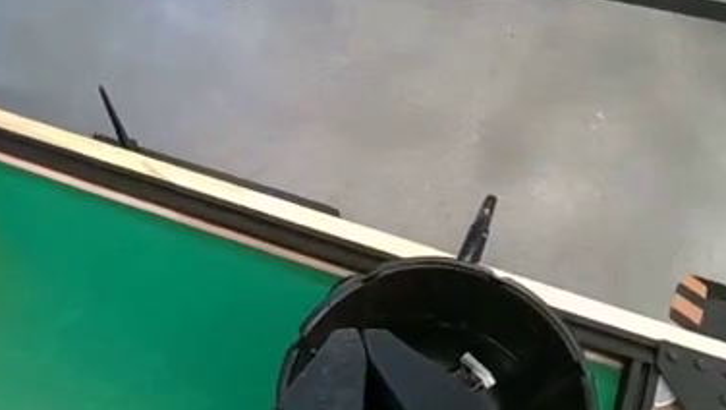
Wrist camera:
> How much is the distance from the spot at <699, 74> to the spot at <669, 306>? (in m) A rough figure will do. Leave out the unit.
0.6
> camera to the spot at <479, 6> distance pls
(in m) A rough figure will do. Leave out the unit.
1.8
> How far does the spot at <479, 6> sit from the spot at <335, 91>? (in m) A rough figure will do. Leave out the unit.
0.5
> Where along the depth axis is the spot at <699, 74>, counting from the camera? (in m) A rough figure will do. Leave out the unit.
1.7
